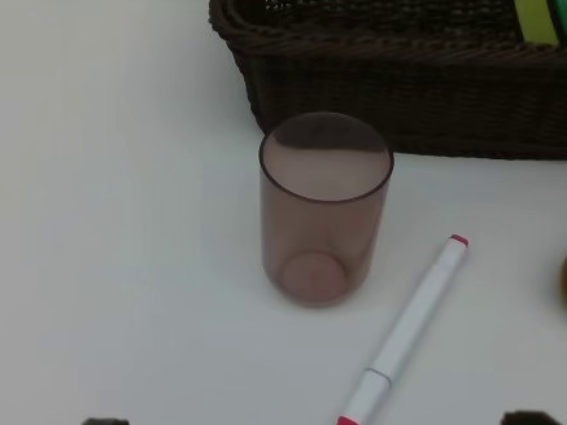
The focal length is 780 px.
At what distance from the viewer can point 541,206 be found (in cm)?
53.8

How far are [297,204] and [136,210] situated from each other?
0.529 feet

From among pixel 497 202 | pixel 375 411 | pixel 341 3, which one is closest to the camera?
pixel 375 411

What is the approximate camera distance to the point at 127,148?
1.850 ft

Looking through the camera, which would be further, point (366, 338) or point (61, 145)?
point (61, 145)

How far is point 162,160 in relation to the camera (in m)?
0.56

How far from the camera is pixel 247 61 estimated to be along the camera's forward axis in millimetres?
498

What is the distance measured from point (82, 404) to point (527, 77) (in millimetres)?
328

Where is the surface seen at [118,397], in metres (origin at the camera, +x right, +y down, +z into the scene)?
(-0.090, 0.101, 0.429)

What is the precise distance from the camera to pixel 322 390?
0.43m

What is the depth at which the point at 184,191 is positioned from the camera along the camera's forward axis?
0.54 m

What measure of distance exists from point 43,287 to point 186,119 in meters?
0.17

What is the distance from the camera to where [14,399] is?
42.6cm

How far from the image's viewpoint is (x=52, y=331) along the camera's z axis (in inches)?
17.93

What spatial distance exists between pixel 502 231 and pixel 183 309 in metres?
0.22

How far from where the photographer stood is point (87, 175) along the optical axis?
542 millimetres

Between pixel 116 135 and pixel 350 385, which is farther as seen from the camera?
pixel 116 135

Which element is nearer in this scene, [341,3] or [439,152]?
[439,152]

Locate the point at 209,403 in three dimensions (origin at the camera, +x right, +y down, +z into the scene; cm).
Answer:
(-4.1, 10.5, 42.8)

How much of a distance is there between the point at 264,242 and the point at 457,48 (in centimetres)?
16.6

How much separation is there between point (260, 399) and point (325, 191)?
0.12 metres

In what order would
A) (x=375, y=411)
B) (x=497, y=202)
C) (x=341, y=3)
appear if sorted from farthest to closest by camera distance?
(x=341, y=3), (x=497, y=202), (x=375, y=411)

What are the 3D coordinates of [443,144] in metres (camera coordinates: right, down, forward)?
(0.113, -0.048, 0.558)
